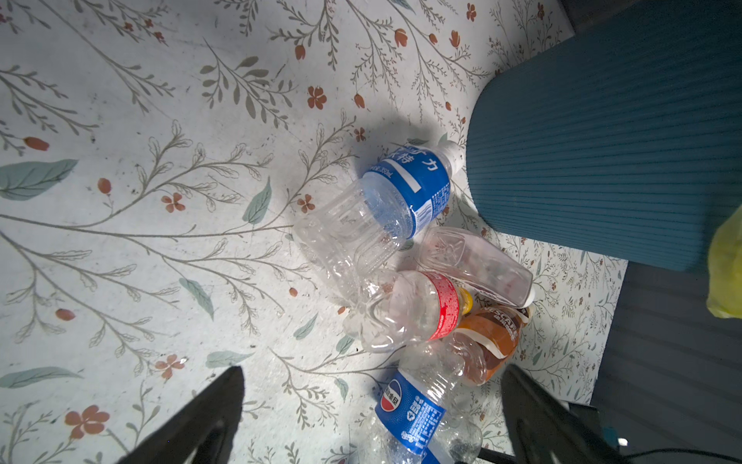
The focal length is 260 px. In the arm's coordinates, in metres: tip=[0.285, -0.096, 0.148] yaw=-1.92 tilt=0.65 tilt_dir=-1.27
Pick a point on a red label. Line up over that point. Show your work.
Red label: at (444, 285)
Where the gripper would land: (279, 286)
Error right in the picture ≈ 0.136 m
Error up in the picture ≈ -0.009 m
Picture right, in the arm's axes = (cos(yaw), sin(yaw)) = (cos(-1.92), sin(-1.92)) = (-0.342, -0.940)
Picture up, in the arm's axes = (-sin(yaw), cos(yaw)) = (0.940, -0.342)
Move = error right × picture right + error up × picture up = 0.136 × (-0.342, -0.940) + (-0.009) × (0.940, -0.342) = (-0.055, -0.125) m
New position = tip + move = (0.285, -0.096) + (-0.055, -0.125) = (0.230, -0.221) m
Length of the move = √((-0.055)² + (-0.125)²) = 0.137 m
Lined up before the move (within 0.02 m)? 0.137 ≥ 0.02, so no
